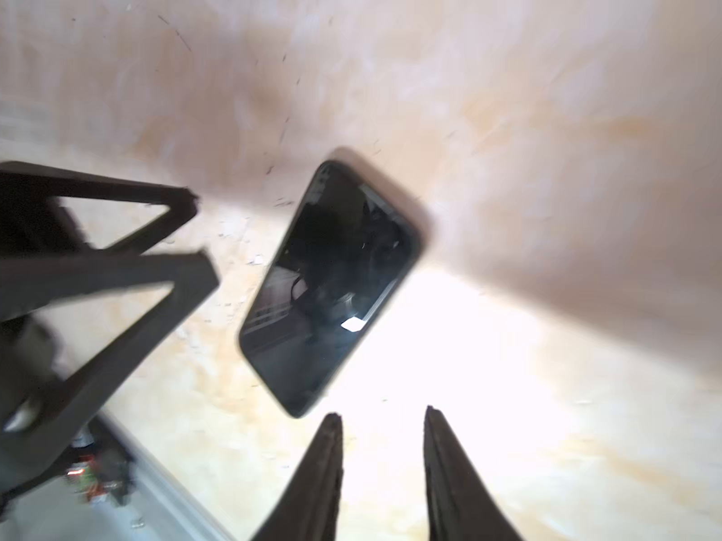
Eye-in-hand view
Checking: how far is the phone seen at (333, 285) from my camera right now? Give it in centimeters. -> 18.3 cm
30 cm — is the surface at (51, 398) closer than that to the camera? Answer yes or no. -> yes
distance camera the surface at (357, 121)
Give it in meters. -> 0.165 m
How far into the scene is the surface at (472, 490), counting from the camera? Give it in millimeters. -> 63 mm
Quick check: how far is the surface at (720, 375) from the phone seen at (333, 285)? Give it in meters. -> 0.172 m
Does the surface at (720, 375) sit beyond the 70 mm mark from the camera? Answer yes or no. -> yes
